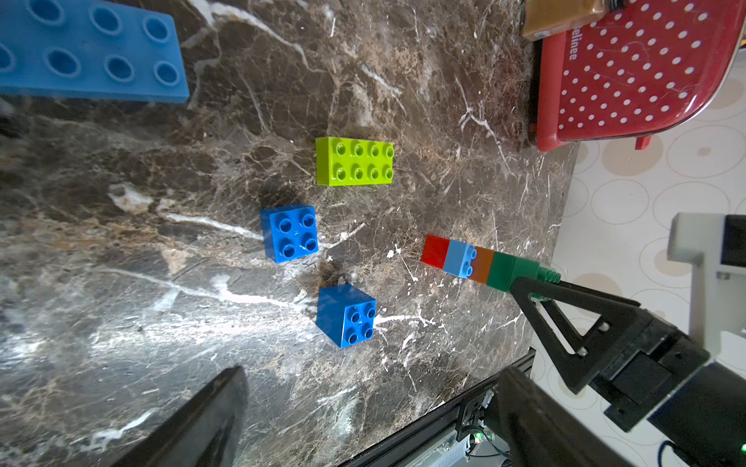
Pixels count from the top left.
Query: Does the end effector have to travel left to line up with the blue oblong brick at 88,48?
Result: Yep.
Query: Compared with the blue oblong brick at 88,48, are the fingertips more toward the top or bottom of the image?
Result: Bottom.
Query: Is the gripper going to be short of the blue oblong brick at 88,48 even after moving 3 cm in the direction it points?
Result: Yep.
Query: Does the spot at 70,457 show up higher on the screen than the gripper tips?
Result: Nope.
